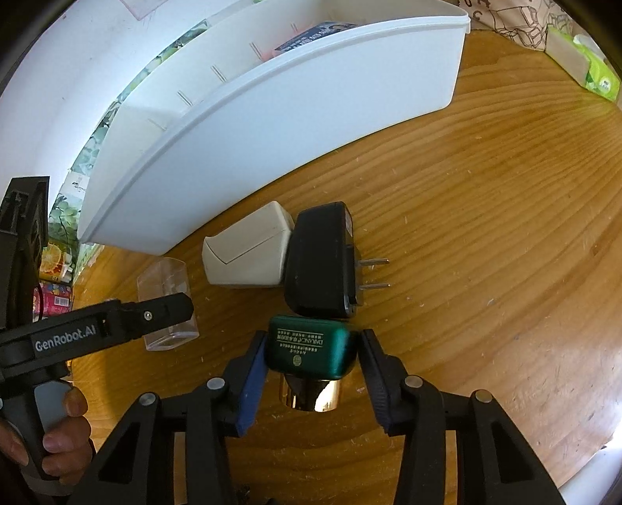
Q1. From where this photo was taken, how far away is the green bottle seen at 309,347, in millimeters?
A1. about 89 millimeters

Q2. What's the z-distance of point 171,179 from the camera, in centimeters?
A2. about 11.9 centimeters

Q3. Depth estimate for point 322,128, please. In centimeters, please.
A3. about 13.3 centimeters

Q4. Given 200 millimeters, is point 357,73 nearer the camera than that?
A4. yes

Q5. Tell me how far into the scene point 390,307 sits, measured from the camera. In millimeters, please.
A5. about 120 millimeters

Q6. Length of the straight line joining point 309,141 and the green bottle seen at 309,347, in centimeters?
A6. about 11.8 centimeters

